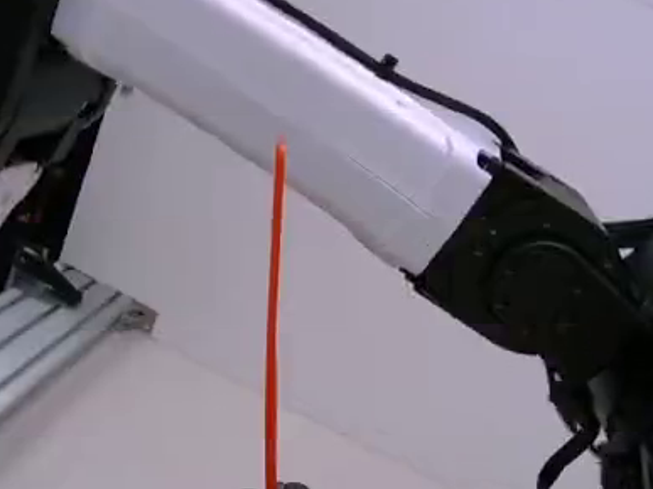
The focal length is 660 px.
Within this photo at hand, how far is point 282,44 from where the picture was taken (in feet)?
0.807

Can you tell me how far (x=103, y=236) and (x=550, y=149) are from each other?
0.558 meters

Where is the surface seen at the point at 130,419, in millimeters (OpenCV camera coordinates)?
(-222, 198, 727)

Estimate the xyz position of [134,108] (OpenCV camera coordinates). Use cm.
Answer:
(-23.5, -16.6, 80.1)

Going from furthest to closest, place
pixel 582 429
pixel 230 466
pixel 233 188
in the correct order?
pixel 233 188, pixel 230 466, pixel 582 429

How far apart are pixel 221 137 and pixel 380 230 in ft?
0.237

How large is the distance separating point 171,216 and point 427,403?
40.5 cm

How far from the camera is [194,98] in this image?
0.256 metres

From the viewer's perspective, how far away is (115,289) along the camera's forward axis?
0.878m

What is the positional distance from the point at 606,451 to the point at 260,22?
0.203 meters

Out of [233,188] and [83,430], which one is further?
[233,188]

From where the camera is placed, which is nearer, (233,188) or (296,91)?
(296,91)

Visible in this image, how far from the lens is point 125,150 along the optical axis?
2.696 feet

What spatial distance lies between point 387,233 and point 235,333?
64.1cm

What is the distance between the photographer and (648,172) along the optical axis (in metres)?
0.732

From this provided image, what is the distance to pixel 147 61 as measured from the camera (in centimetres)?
25.5

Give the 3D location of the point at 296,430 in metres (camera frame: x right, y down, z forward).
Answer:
(-0.040, 0.241, 0.843)

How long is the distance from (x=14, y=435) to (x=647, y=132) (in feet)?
2.359

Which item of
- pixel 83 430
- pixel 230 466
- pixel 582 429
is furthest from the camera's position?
pixel 230 466

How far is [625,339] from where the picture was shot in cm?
24.0

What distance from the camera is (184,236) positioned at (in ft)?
2.756

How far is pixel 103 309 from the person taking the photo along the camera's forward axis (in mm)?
833

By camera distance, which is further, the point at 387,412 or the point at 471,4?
the point at 387,412
